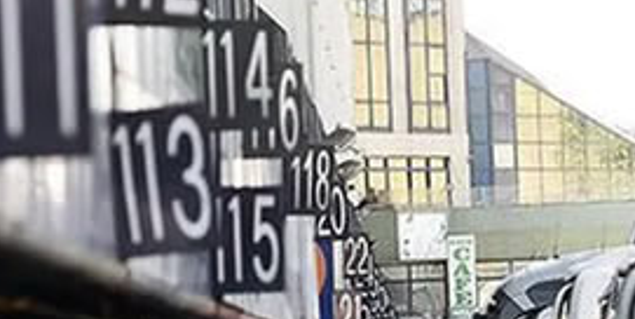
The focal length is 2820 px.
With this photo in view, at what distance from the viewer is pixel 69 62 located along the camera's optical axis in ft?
22.8

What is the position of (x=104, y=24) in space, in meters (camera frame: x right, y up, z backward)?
(-0.78, 0.49, -10.36)

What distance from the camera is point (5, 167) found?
27.7ft

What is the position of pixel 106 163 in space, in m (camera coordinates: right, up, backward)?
(-0.81, -0.01, -10.82)

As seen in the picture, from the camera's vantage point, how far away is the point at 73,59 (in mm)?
6967

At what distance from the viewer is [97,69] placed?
1106 centimetres

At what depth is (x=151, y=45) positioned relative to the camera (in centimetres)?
1554

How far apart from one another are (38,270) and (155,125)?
3734 millimetres

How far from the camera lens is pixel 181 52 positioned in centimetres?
1600

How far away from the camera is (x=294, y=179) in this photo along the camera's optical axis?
19.0 metres

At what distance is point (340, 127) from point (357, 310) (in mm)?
15096

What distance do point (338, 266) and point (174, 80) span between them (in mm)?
17508

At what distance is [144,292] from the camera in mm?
9473

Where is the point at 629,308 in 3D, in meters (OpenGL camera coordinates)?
(2.04, -0.97, -18.35)

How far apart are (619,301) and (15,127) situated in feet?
46.1

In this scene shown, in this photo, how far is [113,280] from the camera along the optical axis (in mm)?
8514
